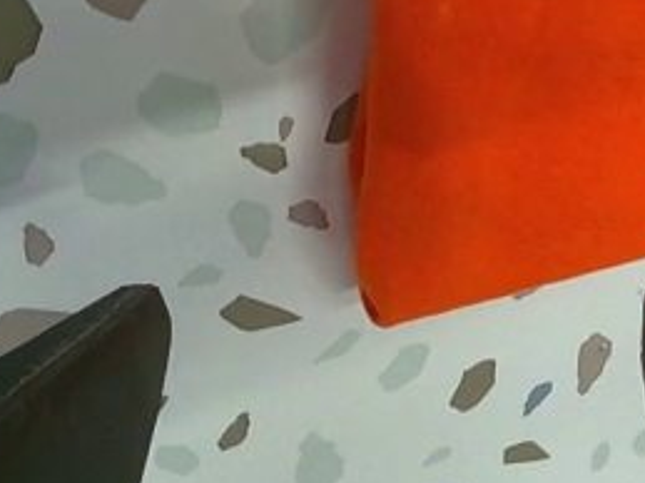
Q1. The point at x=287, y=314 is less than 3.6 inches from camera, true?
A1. No.

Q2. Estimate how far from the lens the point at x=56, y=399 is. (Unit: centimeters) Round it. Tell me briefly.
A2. From the lens, the point at x=56, y=399 is about 11 centimeters away.

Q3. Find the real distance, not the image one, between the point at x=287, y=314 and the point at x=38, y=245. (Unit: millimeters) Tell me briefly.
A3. Straight-line distance, the point at x=287, y=314 to the point at x=38, y=245: 56 millimeters.

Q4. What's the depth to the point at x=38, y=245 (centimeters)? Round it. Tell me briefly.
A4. From the viewpoint of this photo, the point at x=38, y=245 is 18 centimeters away.

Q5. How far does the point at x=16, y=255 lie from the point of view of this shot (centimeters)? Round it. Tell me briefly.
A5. From where the picture was taken, the point at x=16, y=255 is about 18 centimeters away.

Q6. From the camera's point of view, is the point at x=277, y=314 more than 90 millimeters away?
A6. Yes.

